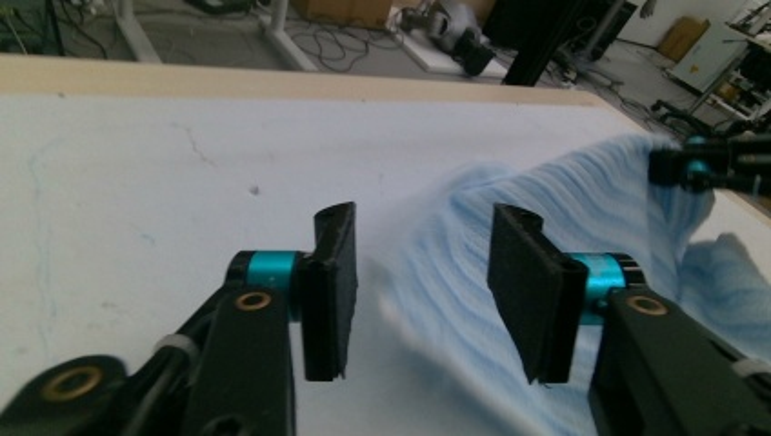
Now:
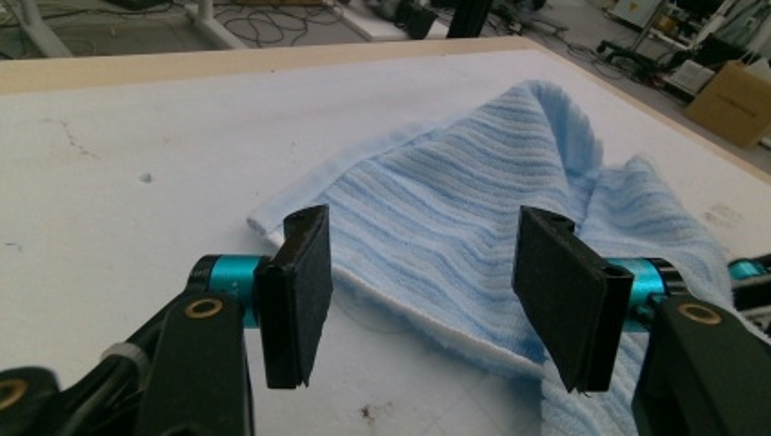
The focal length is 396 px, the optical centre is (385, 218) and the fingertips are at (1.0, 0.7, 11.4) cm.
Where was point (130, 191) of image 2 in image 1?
[241, 201]
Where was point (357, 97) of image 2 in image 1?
[438, 136]
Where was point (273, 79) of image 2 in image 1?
[363, 108]
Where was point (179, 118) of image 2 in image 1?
[281, 137]
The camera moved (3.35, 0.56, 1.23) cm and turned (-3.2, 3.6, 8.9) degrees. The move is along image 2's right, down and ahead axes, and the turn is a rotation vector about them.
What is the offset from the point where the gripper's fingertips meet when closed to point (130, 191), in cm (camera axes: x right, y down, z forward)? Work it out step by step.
In image 1: (241, 201)
Lens distortion: small
Corrected for the turn = (241, 201) rotated by (3.2, -3.6, -8.9) degrees = (209, 203)
Disparity in x = 209 - 130 = 79 px
Pixels from centre = 209 - 385 = -176 px
Depth = (focal length * move right - pixels from centre * move ahead) / disparity = (396 * 3.35 - (-176) * 1.23) / 79 = (1326.6 - (-216.48)) / 79 = 1543.08 / 79 = 19.5 cm
Right of the camera ≈ -12.7 cm
Down from the camera ≈ -1.3 cm
Offset = (right, down, depth) - fingertips = (-12.7, -1.3, 19.5) - (1.0, 0.7, 11.4) = (-13.7, -2.0, 8.1) cm
Would closing now pinch that exact spot? no
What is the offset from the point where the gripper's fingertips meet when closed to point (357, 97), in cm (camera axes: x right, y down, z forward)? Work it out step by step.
In image 1: (438, 136)
Lens distortion: small
Corrected for the turn = (438, 136) rotated by (3.2, -3.6, -8.9) degrees = (398, 108)
Disparity in x = 398 - 357 = 41 px
Pixels from centre = 398 - 385 = 13 px
Depth = (focal length * move right - pixels from centre * move ahead) / disparity = (396 * 3.35 - 13 * 1.23) / 41 = (1326.6 - 15.99) / 41 = 1310.61 / 41 = 32.0 cm
Right of the camera = (x - centre x) * depth / focal length = (357 - 385) * 32.0 / 396 = -2.3 cm
Down from the camera = (y - centre y) * depth / focal length = (97 - 218) * 32.0 / 396 = -9.8 cm
Offset = (right, down, depth) - fingertips = (-2.3, -9.8, 32.0) - (1.0, 0.7, 11.4) = (-3.3, -10.5, 20.6) cm
Would closing now pinch that exact spot? no
